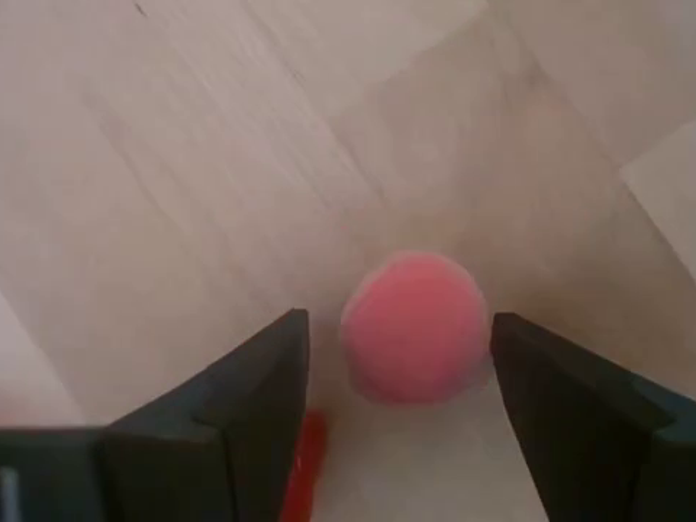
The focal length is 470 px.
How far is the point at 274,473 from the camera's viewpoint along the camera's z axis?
3.02 inches

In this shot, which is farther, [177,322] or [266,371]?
[177,322]

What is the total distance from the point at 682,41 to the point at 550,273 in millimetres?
61

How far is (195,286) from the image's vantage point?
11.8cm

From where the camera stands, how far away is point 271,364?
0.075 metres

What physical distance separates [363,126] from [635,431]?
83 mm

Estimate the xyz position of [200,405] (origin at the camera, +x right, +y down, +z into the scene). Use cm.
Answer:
(-1.9, 1.9, 6.2)

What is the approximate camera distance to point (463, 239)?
110 millimetres

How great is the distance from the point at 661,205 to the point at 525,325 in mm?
46

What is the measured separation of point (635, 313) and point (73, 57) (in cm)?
15.1

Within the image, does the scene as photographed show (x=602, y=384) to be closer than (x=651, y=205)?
Yes

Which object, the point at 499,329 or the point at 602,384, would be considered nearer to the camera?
the point at 602,384

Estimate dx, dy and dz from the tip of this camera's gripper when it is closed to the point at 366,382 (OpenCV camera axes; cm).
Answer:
(-1.0, 1.0, 0.2)

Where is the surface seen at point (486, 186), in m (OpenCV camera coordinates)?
(0.033, -0.018, 0.110)

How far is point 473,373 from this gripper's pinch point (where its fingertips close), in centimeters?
1.7

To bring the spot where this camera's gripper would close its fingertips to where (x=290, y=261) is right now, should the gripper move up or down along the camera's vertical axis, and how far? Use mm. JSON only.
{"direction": "up", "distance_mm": 18}

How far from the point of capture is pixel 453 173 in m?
0.110

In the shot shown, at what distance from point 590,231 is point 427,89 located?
5.1 centimetres

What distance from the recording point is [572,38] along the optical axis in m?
0.107

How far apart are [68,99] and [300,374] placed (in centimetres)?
9.3

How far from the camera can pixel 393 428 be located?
0.113 m

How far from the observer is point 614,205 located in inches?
4.18

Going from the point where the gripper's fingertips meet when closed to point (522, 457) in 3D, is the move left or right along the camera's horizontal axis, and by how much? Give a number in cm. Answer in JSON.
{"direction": "right", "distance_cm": 2.7}

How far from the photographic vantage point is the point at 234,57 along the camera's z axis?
116mm

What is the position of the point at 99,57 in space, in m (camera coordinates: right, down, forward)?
(-0.063, -0.052, 0.120)
